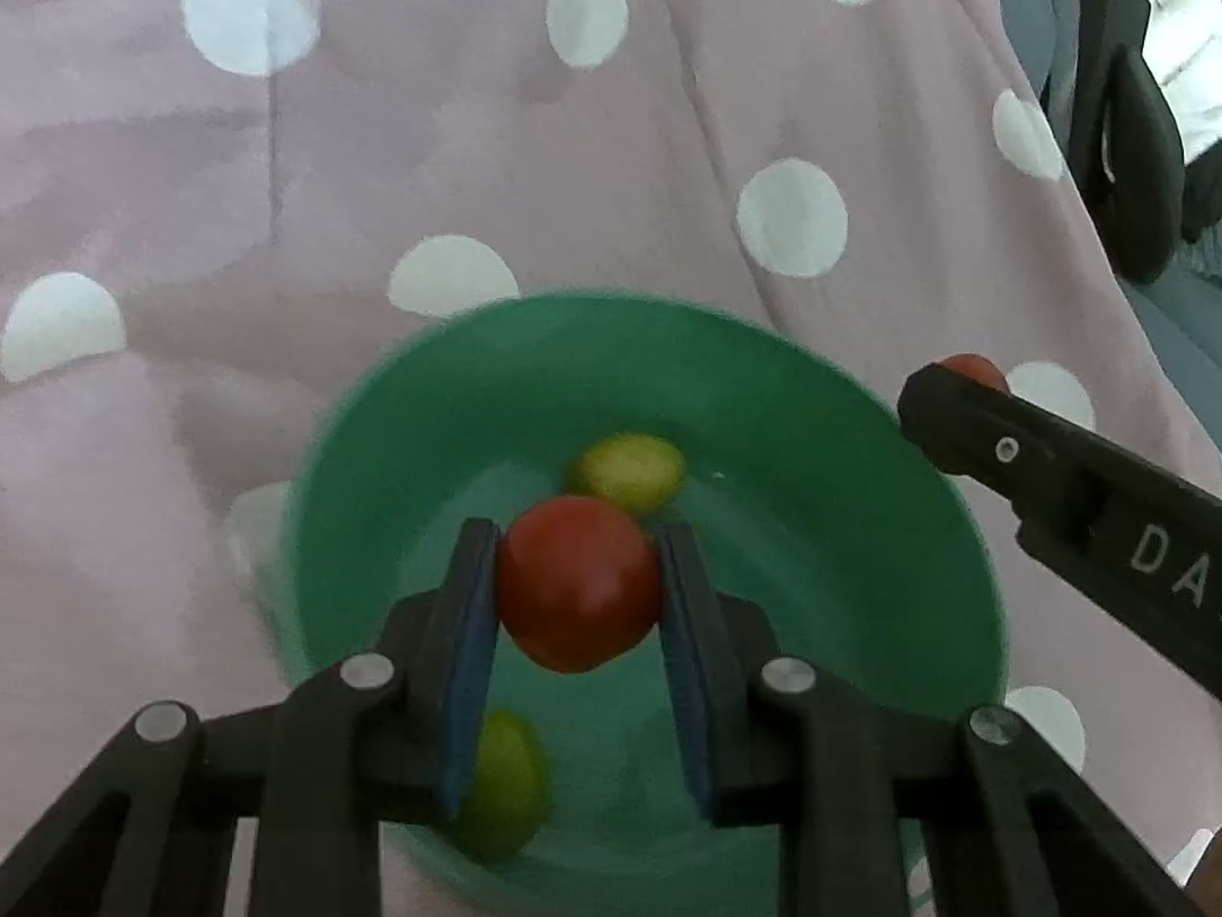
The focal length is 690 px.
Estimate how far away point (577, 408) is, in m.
0.27
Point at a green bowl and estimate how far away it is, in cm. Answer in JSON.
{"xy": [818, 514], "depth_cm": 25.6}
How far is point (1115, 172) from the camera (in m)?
0.70
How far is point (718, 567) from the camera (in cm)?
26.1
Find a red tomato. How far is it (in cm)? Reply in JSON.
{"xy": [574, 565], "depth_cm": 10.8}
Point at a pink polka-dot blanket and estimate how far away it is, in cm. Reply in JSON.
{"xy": [218, 15], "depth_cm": 24.2}
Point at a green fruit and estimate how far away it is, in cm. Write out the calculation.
Pixel: (637, 474)
Edges: (585, 451), (678, 489)
Apparent size = sqrt((678 - 585)^2 + (489 - 451)^2) = 100 px
True size ≈ 3.8 cm
Distance = focal length * true size / apparent size = 690 * 3.8 / 100 = 26.2 cm
